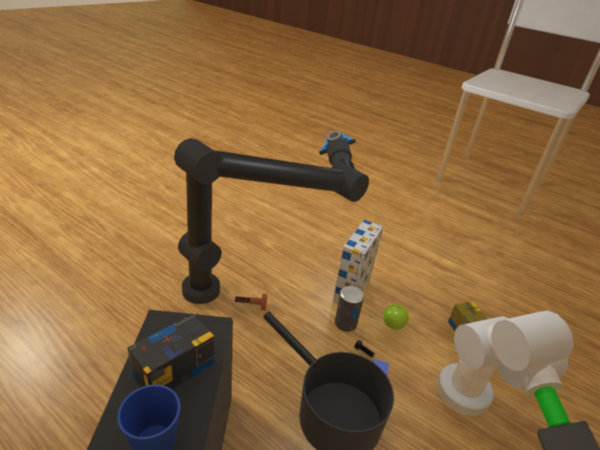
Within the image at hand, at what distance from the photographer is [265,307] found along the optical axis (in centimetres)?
127.4

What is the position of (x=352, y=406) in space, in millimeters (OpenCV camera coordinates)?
(125, 435, 1058)

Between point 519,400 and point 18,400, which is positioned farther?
point 519,400

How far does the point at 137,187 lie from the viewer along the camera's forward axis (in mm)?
1782

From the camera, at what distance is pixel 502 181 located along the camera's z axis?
216.0 centimetres

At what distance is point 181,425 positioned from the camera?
2.313ft

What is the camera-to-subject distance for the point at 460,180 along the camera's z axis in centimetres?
212.2

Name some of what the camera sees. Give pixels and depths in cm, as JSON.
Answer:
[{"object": "box", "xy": [358, 258], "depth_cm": 122.2}, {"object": "can", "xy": [349, 308], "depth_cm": 120.1}, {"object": "cup", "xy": [150, 418], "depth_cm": 68.7}]

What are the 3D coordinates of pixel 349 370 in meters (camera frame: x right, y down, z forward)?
(0.120, 0.356, 1.081)

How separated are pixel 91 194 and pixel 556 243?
1.825 metres

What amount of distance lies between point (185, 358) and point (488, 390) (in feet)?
2.539

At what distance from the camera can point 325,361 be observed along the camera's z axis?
1.049 meters

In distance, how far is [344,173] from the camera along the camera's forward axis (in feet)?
4.023

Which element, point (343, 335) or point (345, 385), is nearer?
point (345, 385)

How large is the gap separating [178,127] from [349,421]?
1.769 metres

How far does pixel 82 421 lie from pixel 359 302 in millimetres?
711

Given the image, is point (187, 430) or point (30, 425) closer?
point (187, 430)

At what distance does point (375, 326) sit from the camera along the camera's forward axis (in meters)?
1.285
